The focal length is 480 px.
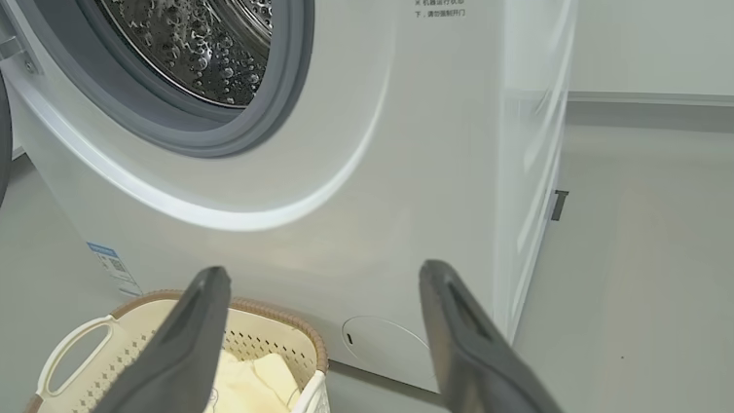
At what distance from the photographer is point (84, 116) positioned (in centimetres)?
50.6

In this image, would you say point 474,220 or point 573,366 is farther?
point 573,366

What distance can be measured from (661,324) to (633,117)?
0.51m

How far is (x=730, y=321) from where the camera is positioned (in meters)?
0.59

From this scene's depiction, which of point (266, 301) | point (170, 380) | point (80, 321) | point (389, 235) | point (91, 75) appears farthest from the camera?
point (80, 321)

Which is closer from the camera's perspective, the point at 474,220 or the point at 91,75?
the point at 474,220

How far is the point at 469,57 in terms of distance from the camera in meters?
0.28

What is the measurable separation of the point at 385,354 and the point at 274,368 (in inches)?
4.66

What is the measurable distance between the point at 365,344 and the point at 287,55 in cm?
31.4

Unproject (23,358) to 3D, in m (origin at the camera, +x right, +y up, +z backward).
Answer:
(-0.523, -0.233, -0.687)

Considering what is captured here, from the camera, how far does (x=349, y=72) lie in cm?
34.1

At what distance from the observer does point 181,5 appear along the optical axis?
472 mm

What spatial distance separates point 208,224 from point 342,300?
16.3cm

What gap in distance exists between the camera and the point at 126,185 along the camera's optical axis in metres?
0.53

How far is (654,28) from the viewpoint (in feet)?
2.66

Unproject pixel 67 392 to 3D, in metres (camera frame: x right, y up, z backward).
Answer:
(-0.315, -0.196, -0.480)

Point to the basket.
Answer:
(74,354)

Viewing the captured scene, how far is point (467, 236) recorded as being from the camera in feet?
1.21
